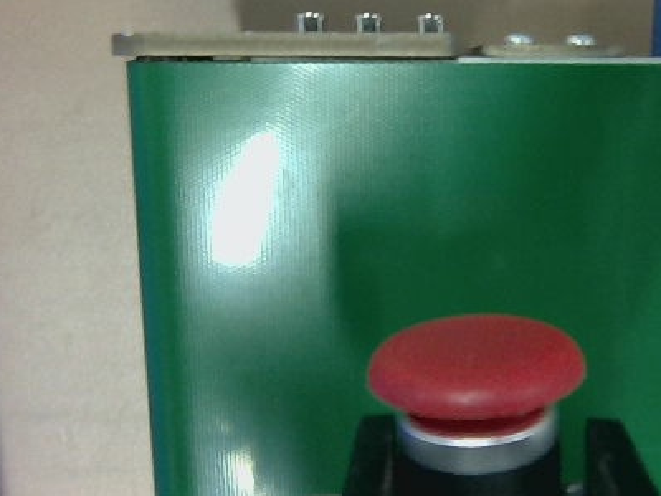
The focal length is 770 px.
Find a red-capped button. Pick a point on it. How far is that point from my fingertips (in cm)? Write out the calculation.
Where the fingertips would meet: pixel (501, 461), depth ~ 16.0 cm
Red-capped button: pixel (488, 366), depth ~ 14.9 cm
Forward = object depth - fingertip depth = 14.9 - 16.0 = -1.1 cm
Right of the fingertips ~ -0.3 cm
Down from the fingertips ~ -2.3 cm
Distance = sqrt(forward**2 + right**2 + down**2) = sqrt((-1.1)**2 + (-0.3)**2 + (-2.3)**2) = 2.6 cm
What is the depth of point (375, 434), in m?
0.148
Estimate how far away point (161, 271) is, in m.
0.186
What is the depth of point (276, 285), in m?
0.187
